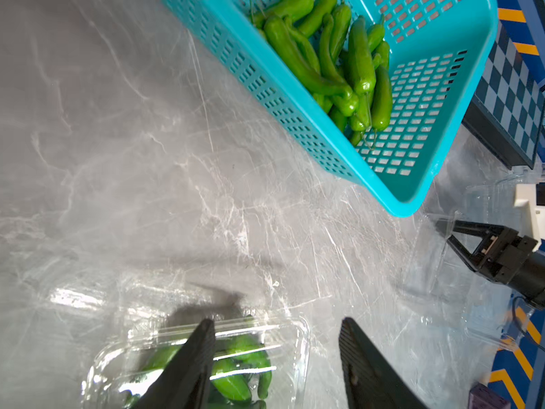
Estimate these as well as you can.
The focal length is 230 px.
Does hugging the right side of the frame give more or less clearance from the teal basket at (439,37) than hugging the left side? less
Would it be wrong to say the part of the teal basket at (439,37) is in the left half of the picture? yes
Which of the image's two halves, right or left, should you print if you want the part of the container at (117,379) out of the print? right
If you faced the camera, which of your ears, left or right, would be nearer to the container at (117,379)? right
